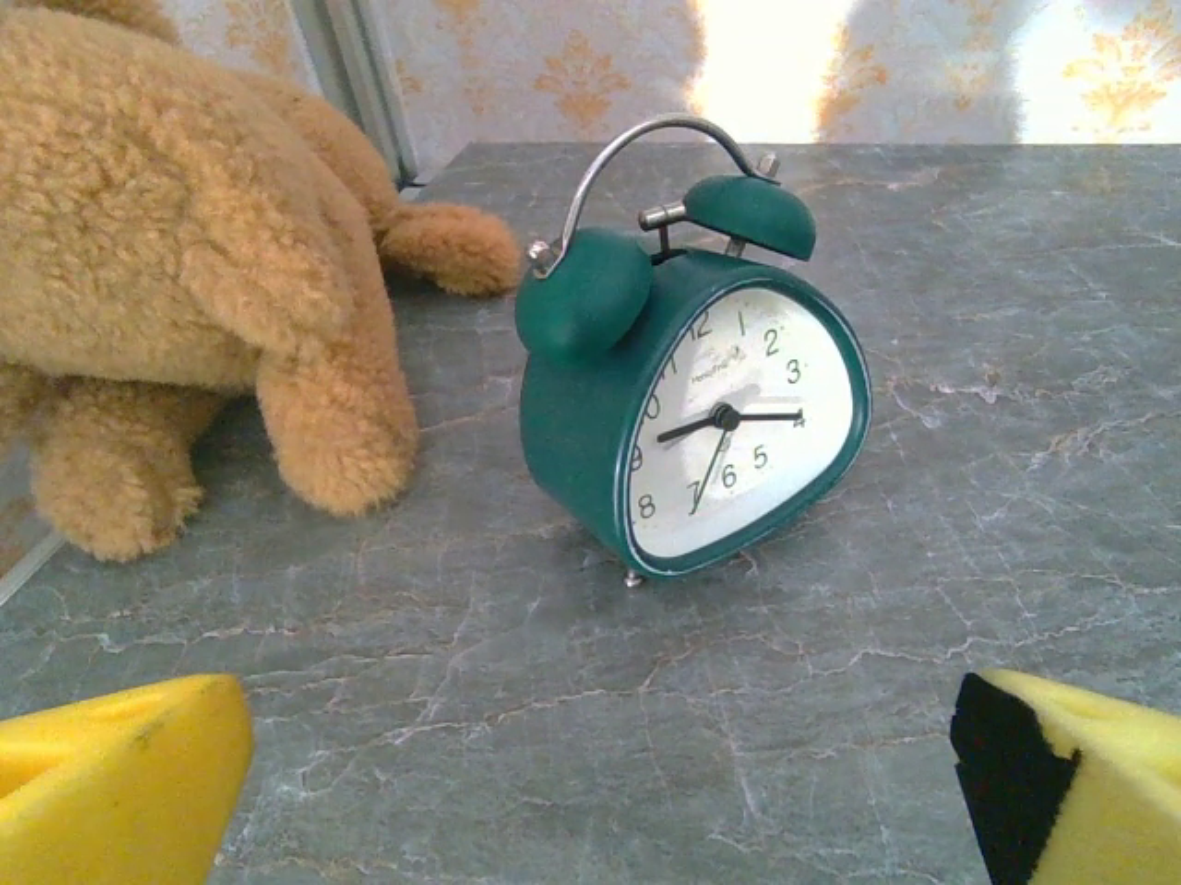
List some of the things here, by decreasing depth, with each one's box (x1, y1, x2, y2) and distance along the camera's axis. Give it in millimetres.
brown teddy bear: [0, 0, 520, 560], 185 mm
green alarm clock: [515, 114, 871, 586], 184 mm

